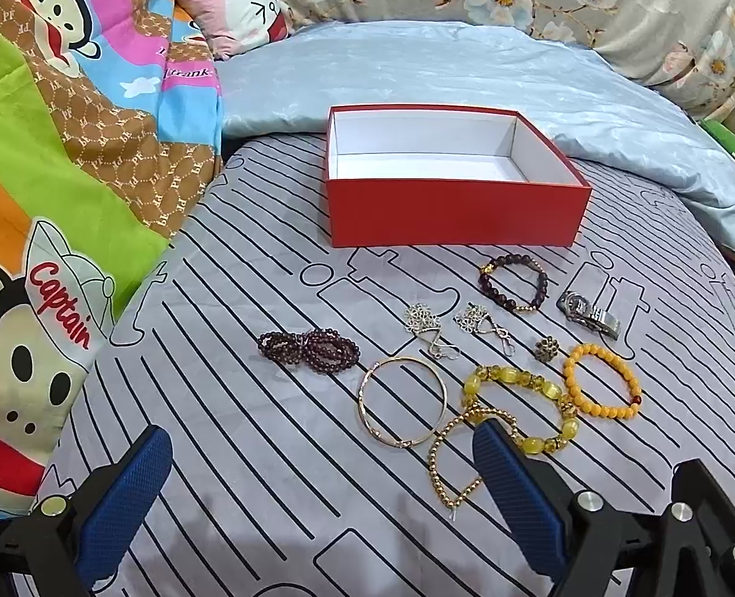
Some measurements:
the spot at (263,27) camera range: 0.803 metres
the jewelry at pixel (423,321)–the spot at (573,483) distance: 0.151 metres
